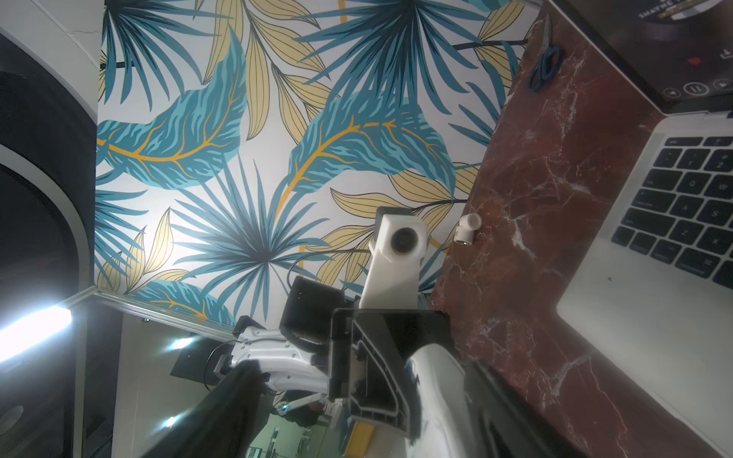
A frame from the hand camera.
| planar TCP move to the mouse at (437,396) | Right: 3.3cm / down: 2.3cm |
| fingertip plane to the mouse at (437,396) | 0.6cm |
